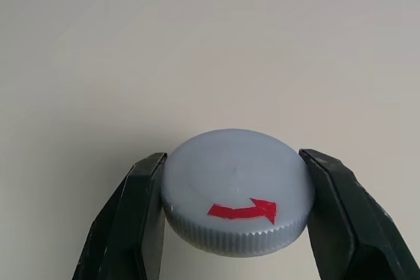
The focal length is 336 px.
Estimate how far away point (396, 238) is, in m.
0.080
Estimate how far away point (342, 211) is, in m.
0.089
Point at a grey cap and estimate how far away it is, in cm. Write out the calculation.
Position in the image: (237, 192)
Opposite edges: (162, 193), (313, 193)
Span in the image = 313 − 162 = 151 px
Real span ≈ 4.9 cm
Distance = focal length × real span / span in the image = 336 × 4.9 / 151 = 10.9 cm
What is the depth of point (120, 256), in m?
0.077
